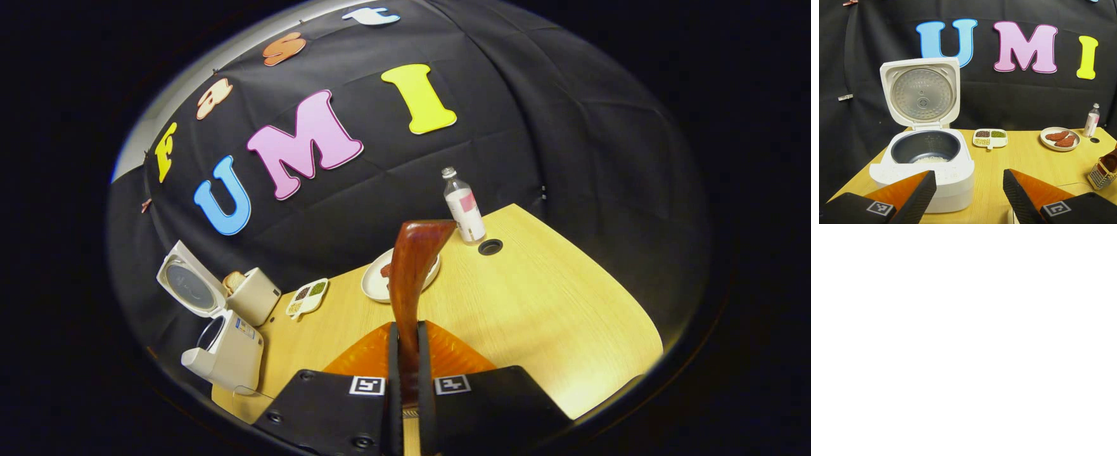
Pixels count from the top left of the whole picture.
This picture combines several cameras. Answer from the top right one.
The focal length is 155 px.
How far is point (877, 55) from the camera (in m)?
0.756
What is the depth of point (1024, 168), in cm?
47.0
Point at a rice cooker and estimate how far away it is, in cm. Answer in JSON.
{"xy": [925, 167], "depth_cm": 28.0}
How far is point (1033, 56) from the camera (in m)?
0.724
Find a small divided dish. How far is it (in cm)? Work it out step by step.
Pixel: (989, 138)
Edge pixels: (972, 140), (1008, 140)
Apparent size = 1008 - 972 = 36 px
Real size ≈ 16.3 cm
Depth = focal length × real size / apparent size = 155 × 16.3 / 36 = 70.2 cm
